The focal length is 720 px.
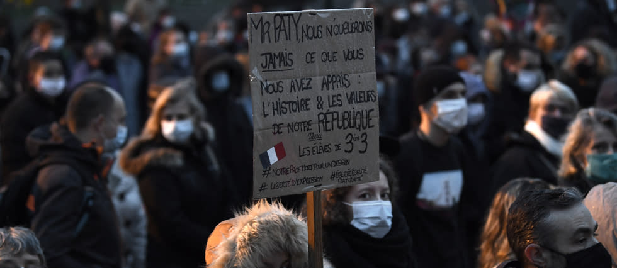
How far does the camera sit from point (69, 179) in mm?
4016

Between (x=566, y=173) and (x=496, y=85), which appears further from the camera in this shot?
(x=496, y=85)

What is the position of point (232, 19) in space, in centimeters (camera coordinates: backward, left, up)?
(-1319, 139, 209)

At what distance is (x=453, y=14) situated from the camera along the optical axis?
14469 millimetres

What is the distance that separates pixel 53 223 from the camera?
3910 millimetres

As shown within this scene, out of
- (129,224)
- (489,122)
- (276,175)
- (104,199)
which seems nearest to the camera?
(276,175)

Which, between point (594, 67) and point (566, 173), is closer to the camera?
point (566, 173)

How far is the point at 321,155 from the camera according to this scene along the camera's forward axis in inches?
115

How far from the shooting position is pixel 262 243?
2799 mm

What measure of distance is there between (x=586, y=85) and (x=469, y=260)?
10.7 ft

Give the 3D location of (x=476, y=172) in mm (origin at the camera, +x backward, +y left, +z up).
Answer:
(-5758, -1346, -309)

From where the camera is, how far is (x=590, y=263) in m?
2.86

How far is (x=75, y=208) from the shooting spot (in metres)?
3.98

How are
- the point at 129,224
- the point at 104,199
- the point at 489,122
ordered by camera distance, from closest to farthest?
the point at 104,199 < the point at 129,224 < the point at 489,122

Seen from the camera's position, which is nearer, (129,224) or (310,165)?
(310,165)

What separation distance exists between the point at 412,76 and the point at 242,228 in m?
7.85

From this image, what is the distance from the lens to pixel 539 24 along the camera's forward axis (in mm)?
12570

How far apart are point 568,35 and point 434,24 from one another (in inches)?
141

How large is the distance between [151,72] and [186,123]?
14.0 feet

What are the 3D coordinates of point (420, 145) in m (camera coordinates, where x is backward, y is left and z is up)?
(-5.25, -0.81, -0.08)

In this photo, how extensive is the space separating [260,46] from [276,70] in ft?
0.37

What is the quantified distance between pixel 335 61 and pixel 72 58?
928 cm

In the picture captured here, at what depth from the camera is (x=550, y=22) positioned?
491 inches
